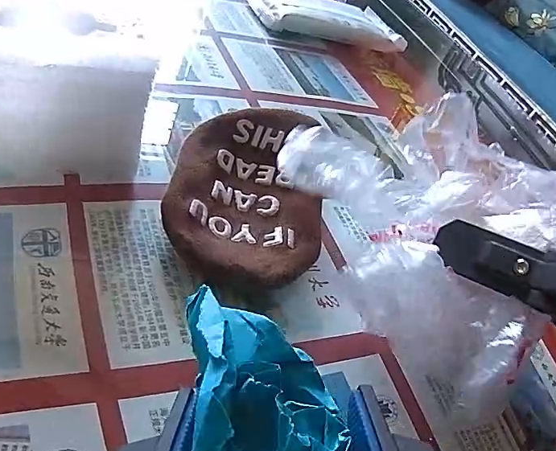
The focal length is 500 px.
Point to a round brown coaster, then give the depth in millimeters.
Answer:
(244, 202), 196 millimeters

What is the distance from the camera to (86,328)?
0.475ft

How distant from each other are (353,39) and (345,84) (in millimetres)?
77

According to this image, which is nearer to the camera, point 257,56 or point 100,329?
point 100,329

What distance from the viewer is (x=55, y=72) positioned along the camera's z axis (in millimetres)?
153

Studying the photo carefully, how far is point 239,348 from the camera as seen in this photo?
11.1 centimetres

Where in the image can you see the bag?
[423, 237]

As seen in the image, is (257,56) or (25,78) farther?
(257,56)

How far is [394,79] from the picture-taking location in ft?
1.272

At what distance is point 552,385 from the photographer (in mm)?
201

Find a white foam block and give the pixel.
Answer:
[48,88]

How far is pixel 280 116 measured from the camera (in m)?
0.216

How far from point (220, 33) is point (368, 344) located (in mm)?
251

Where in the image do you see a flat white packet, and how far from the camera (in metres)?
(321, 17), 0.375 metres

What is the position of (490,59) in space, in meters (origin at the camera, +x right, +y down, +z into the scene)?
(0.461, -0.373, 0.975)

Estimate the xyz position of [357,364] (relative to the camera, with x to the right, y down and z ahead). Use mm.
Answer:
(29, 50, 172)

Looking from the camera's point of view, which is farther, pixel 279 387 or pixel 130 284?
pixel 130 284

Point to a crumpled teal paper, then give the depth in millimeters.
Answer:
(267,435), 99 millimeters

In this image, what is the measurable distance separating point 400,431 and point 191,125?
0.170 m

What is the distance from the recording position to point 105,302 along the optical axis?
15.4 centimetres

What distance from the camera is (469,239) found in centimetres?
13.5

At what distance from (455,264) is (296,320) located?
0.212 ft
